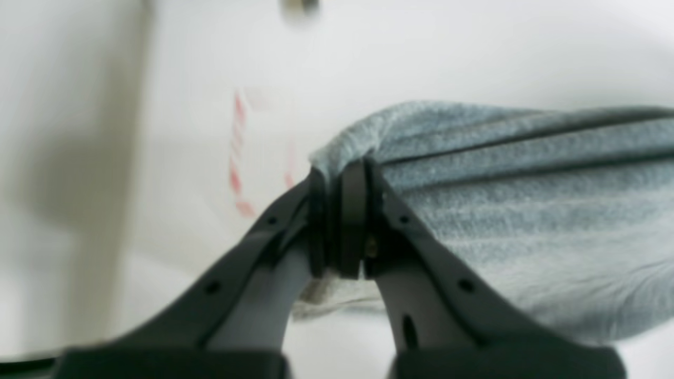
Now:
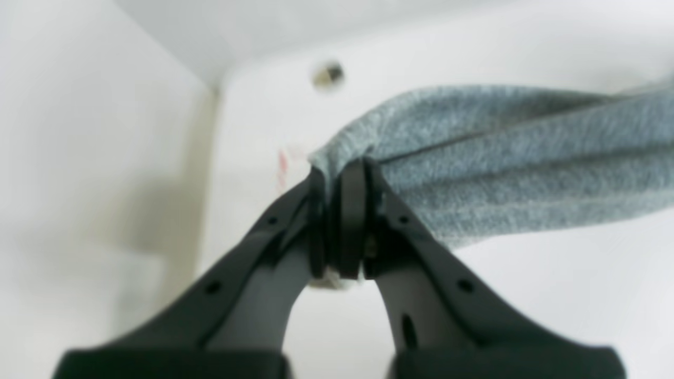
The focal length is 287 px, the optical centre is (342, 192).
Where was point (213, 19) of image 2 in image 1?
out of view
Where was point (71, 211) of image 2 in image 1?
out of view
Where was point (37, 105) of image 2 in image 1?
out of view
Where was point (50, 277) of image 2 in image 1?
out of view
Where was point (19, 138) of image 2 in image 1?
out of view
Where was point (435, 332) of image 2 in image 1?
on the gripper
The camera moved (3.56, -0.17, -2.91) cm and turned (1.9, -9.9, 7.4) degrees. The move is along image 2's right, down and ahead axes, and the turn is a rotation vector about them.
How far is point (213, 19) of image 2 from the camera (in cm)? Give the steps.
Same point in image 1: out of view, so can't triangulate
Depth ~ 52.2 cm
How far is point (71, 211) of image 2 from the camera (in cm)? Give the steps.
Same point in image 1: out of view, so can't triangulate
Depth ~ 41.9 cm
